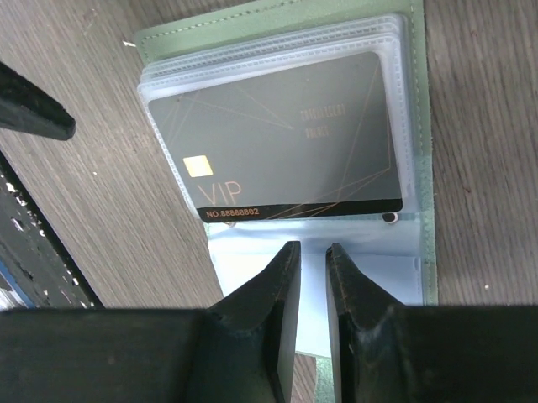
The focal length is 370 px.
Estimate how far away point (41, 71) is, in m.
0.164
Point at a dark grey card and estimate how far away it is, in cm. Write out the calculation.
Location: (276, 138)
Edge pixels: (262, 75), (289, 216)
Apparent span = √((289 - 262)² + (216 - 75)²) = 144 px
True span ≈ 5.1 cm
Depth = focal length × true span / apparent span = 370 × 5.1 / 144 = 13.1 cm
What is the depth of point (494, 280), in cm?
14.1
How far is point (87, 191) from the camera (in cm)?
18.9
